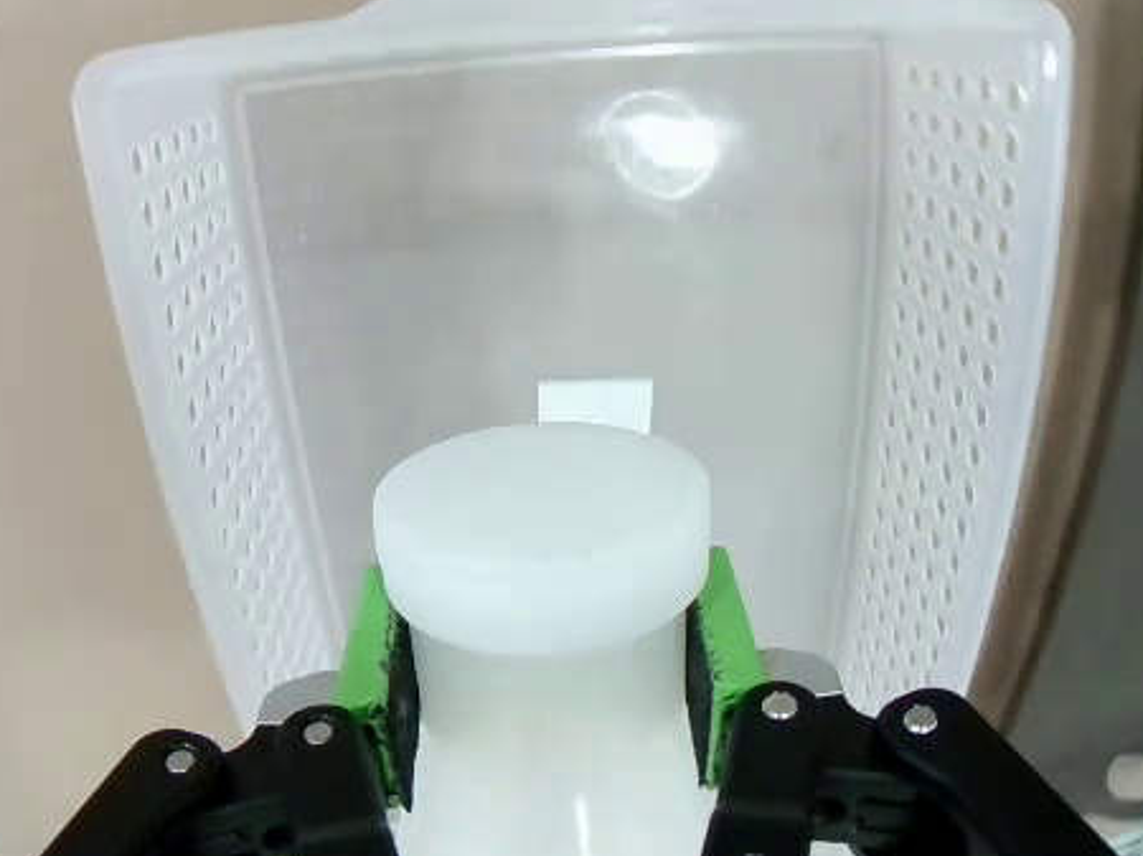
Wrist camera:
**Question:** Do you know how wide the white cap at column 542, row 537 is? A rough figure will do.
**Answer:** 2 inches

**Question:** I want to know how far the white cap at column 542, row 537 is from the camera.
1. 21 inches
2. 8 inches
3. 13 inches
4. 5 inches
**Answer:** 4

